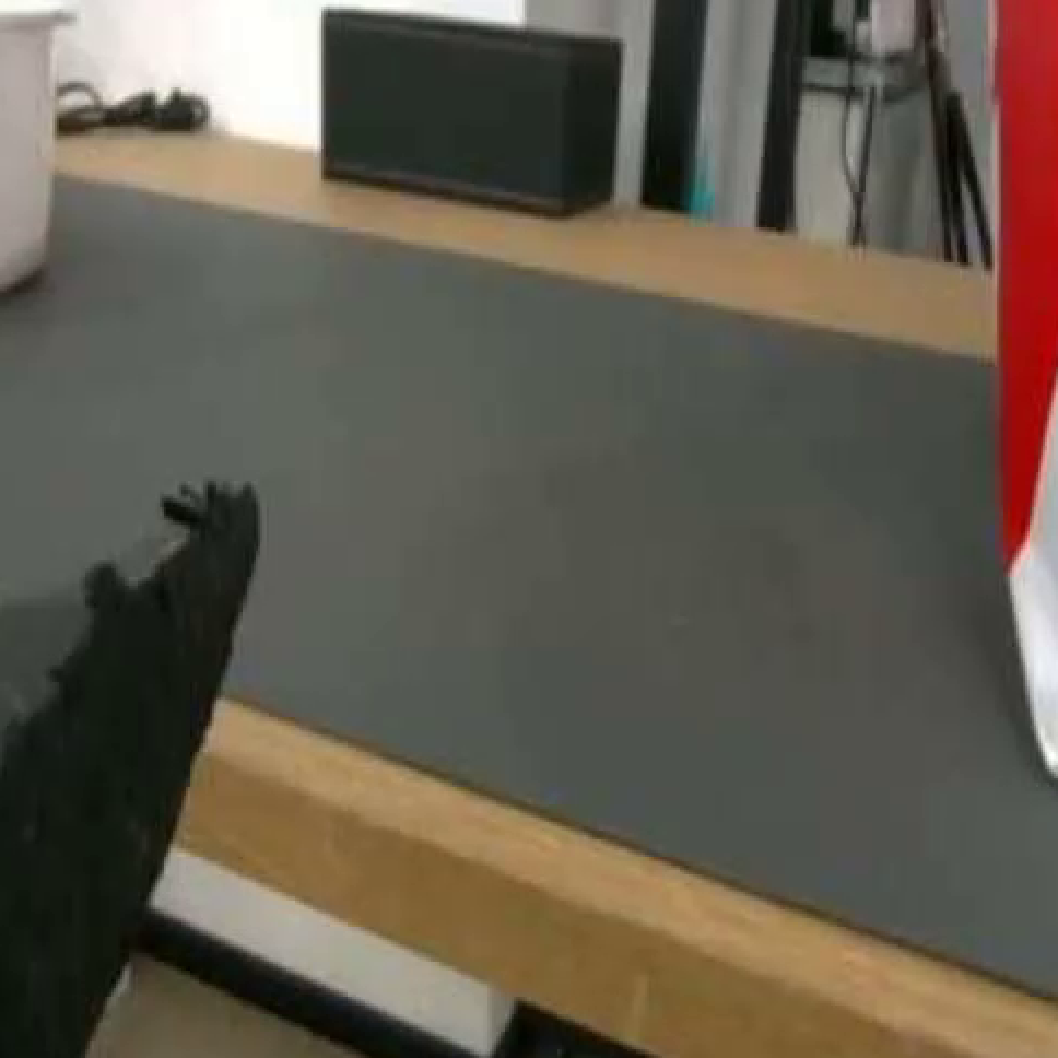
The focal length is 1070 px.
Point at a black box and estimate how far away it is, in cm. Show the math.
Location: (475, 112)
Endpoints: (321, 97), (616, 129)
Size in pixels = sqrt((616 - 321)^2 + (129 - 97)^2) = 297 px
True size: about 22.6 cm
Distance = focal length * true size / size in pixels = 1070 * 22.6 / 297 = 81.4 cm
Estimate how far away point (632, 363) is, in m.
0.513
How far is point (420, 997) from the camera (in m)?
1.216
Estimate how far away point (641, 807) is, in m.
0.252
